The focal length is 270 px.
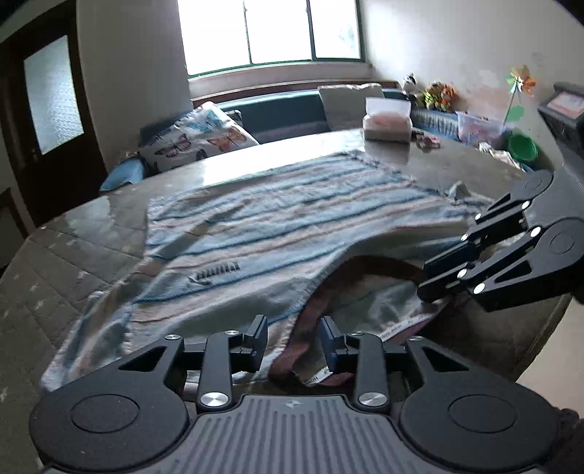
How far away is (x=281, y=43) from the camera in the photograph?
7.254 feet

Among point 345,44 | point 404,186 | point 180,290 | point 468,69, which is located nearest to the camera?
point 180,290

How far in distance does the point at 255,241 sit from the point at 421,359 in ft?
0.817

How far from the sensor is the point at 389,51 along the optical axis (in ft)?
7.105

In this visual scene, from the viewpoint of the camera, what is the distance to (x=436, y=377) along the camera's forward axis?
0.064 m

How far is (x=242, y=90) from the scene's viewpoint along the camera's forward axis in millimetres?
1978

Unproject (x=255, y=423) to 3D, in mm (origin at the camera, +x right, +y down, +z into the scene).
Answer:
(-9, 38, 53)

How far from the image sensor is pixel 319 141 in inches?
25.33

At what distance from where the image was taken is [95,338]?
192mm

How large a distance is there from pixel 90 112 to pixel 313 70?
7.102 ft

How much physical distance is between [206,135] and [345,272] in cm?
154.9

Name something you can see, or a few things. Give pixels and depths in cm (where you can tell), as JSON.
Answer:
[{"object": "striped shirt", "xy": [255, 233], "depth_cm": 31.9}, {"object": "window", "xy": [270, 32]}]

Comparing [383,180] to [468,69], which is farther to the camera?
[468,69]

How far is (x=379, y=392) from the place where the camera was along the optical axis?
64 millimetres

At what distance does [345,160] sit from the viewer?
1.627 feet

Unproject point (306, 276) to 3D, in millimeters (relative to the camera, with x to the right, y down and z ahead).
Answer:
(10, 18, 243)

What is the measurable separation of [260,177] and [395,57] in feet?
9.159

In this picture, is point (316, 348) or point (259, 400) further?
point (316, 348)
